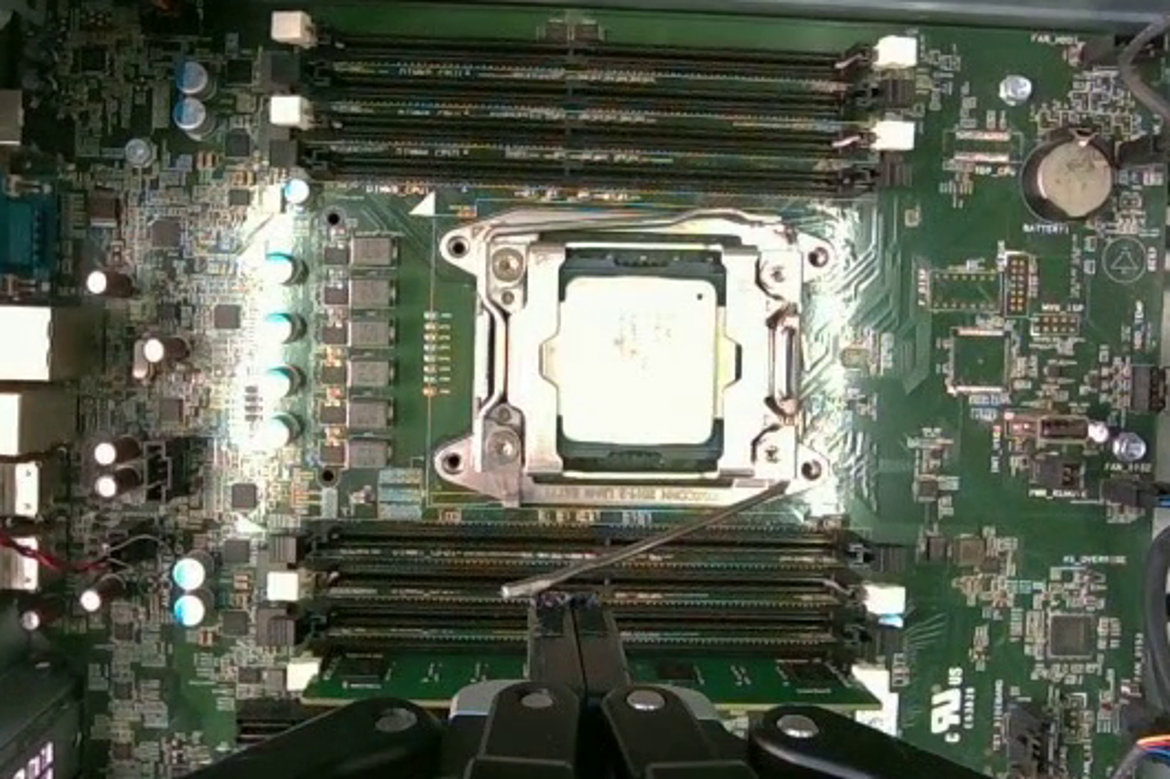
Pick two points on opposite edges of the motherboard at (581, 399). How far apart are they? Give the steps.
True span ≈ 29.0 cm
Edges: (75, 399), (1161, 401)
Span in the image = √((1161 − 75)² + (401 − 399)²) = 1086 px
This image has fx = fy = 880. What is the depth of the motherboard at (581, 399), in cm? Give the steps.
Distance from the camera = focal length × true span / span in the image = 880 × 29.0 / 1086 = 23.5 cm
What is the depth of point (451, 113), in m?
0.228
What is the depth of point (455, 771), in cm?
10.7
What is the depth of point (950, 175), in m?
0.234
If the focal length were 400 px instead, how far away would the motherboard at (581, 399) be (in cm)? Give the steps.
Distance from the camera = focal length × true span / span in the image = 400 × 29.0 / 1086 = 10.7 cm
